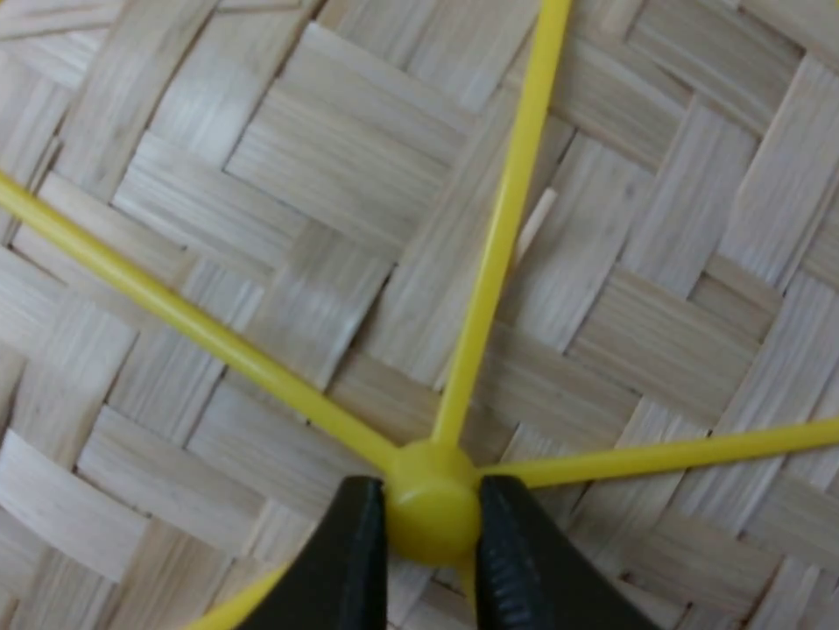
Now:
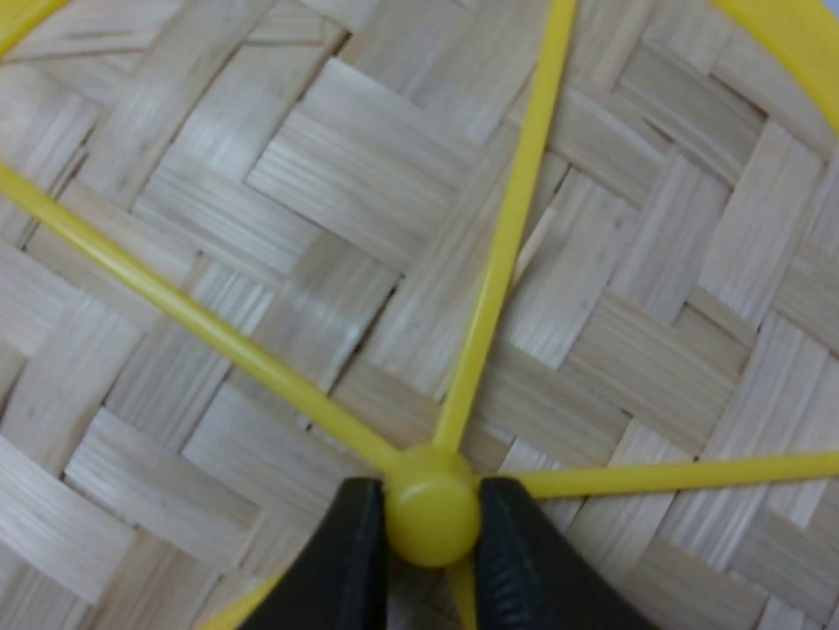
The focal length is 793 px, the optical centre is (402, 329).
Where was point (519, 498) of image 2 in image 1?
on the gripper
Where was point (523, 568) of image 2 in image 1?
on the gripper
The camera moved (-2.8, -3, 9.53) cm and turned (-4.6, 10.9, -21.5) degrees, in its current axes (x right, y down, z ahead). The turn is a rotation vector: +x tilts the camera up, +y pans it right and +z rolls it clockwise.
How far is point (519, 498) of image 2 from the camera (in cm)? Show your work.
Same point in image 1: it moves with the camera, so can't triangulate
Estimated depth ≈ 10.6 cm
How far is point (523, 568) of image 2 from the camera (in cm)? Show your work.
Same point in image 1: it moves with the camera, so can't triangulate
Estimated depth ≈ 8.9 cm
